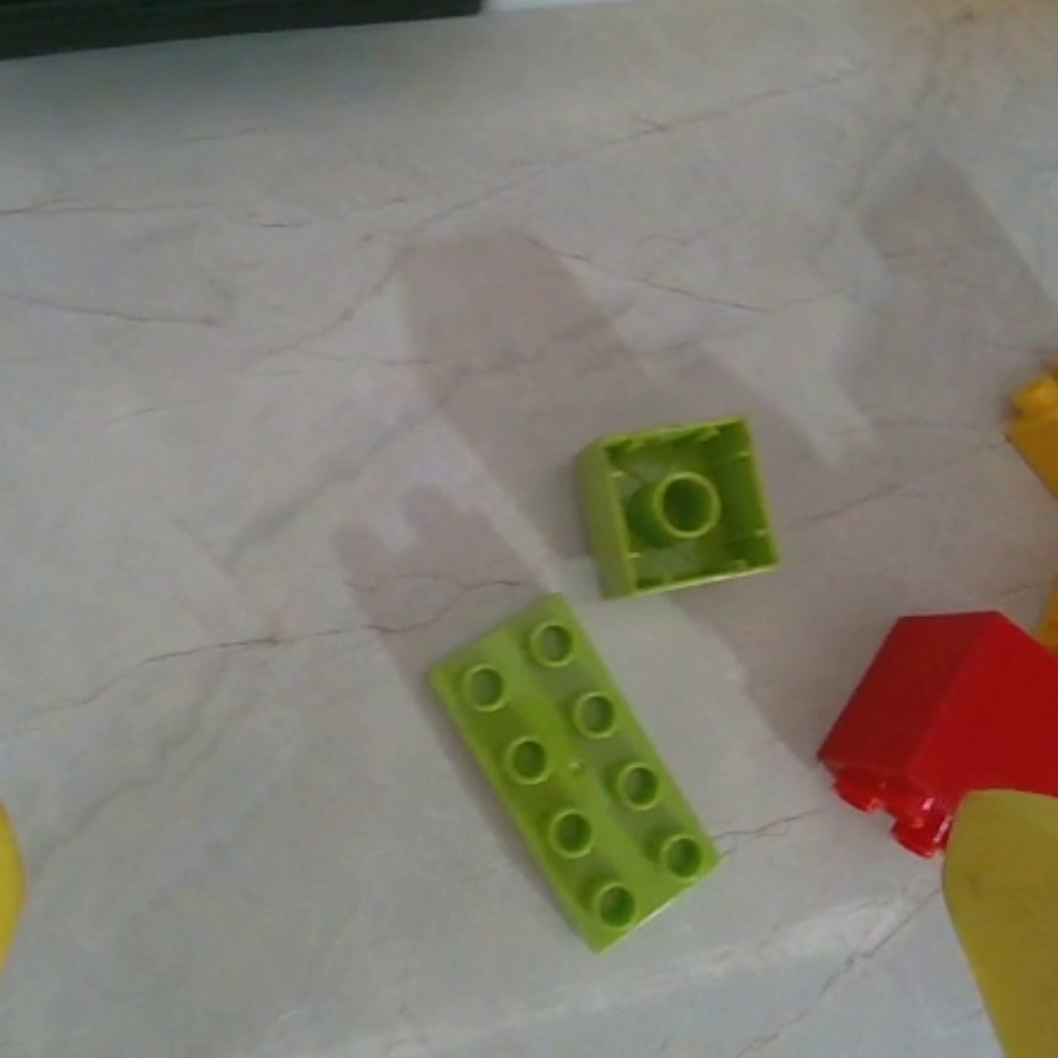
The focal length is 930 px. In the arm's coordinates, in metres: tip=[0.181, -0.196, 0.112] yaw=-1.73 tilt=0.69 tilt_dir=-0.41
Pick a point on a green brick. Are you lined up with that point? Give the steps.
Green brick: pixel (558, 740)
Where the gripper would land if lowered straight down: (380, 771)
Offset right in the image ≈ 0.034 m
Offset up in the image ≈ 0.005 m
Image right, in the arm's axes = (cos(yaw), sin(yaw)) = (cos(-1.73), sin(-1.73)) = (-0.159, -0.987)
Image up, in the arm's axes = (-sin(yaw), cos(yaw)) = (0.987, -0.159)
Move = offset right × image right + offset up × image up = 0.034 × (-0.159, -0.987) + 0.005 × (0.987, -0.159) = (0.000, -0.034) m
New position = tip + move = (0.181, -0.196) + (0.000, -0.034) = (0.181, -0.230) m
Distance to move = √(0.000² + (-0.034)²) = 0.034 m
Lined up (within 0.02 m)? 0.034 ≥ 0.02, so no
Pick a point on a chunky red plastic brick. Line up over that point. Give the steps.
Chunky red plastic brick: pixel (962, 704)
Where the gripper would land if lowered straight down: (380, 771)
Offset right in the image ≈ 0.106 m
Offset up in the image ≈ 0.012 m
Image right, in the arm's axes = (cos(yaw), sin(yaw)) = (cos(-1.73), sin(-1.73)) = (-0.159, -0.987)
Image up, in the arm's axes = (-sin(yaw), cos(yaw)) = (0.987, -0.159)
Move = offset right × image right + offset up × image up = 0.106 × (-0.159, -0.987) + 0.012 × (0.987, -0.159) = (-0.005, -0.107) m
New position = tip + move = (0.181, -0.196) + (-0.005, -0.107) = (0.176, -0.303) m
Distance to move = √((-0.005)² + (-0.107)²) = 0.107 m
Lined up before moving (within 0.02 m)? 0.107 ≥ 0.02, so no
